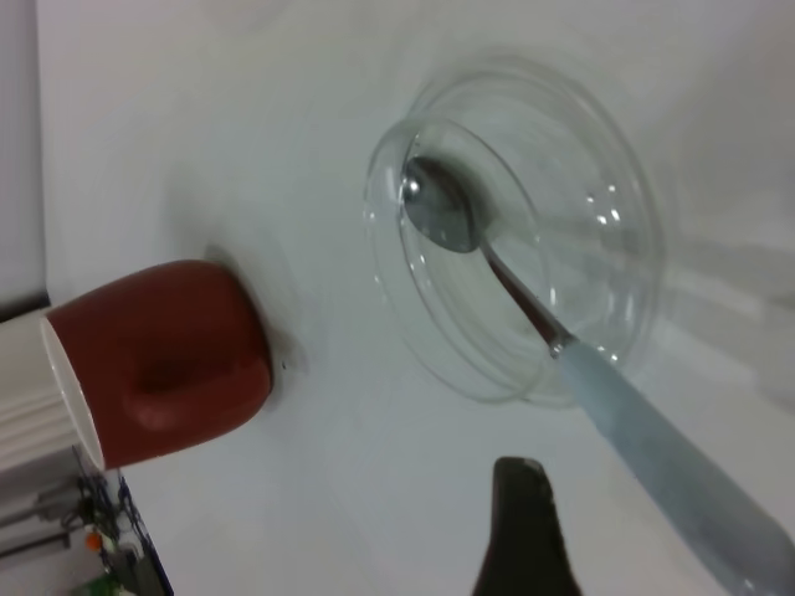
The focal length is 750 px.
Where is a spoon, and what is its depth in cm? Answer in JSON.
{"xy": [727, 530], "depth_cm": 11.4}
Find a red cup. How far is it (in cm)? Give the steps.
Pixel: (158, 354)
Endpoints: (130, 276), (194, 444)
Apparent size = sqrt((194 - 130)^2 + (444 - 276)^2) = 180 px
Real size ≈ 8.7 cm
Distance from the camera = focal length * real size / apparent size = 750 * 8.7 / 180 = 36.2 cm
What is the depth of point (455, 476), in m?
0.27
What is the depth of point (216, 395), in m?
0.35
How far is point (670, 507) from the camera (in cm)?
12.2
